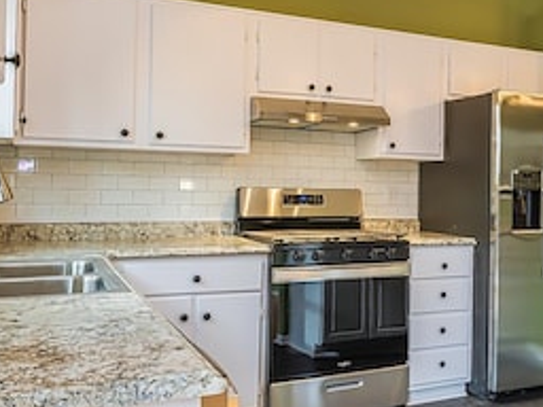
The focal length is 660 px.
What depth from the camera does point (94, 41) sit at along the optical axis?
11.1 ft

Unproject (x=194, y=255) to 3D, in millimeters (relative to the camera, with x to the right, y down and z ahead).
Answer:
(-341, 243, 3231)

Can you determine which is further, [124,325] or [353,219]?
[353,219]

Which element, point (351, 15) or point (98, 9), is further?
point (351, 15)

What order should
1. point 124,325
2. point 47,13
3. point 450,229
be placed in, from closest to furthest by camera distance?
point 124,325, point 47,13, point 450,229

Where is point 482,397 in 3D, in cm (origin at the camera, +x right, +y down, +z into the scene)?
(125, 115, 376)

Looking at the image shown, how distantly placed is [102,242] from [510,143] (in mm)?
2290

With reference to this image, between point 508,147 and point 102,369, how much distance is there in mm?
3085

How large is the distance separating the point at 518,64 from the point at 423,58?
2.47 ft

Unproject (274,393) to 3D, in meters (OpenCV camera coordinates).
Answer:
(0.04, 0.94, 3.34)

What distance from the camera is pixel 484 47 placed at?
414cm

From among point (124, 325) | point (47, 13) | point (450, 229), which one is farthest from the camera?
point (450, 229)

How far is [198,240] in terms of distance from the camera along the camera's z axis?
362 centimetres

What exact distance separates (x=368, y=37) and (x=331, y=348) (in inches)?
72.1

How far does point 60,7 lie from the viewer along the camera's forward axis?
10.9 ft

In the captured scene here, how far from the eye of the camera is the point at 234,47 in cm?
361

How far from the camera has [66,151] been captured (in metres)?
3.66

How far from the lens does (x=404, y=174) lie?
4.33m

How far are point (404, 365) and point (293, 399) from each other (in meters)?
0.66

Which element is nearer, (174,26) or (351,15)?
(174,26)

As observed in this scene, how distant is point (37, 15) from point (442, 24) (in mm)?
2512

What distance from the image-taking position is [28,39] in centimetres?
327

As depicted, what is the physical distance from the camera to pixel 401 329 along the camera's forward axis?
3.58m
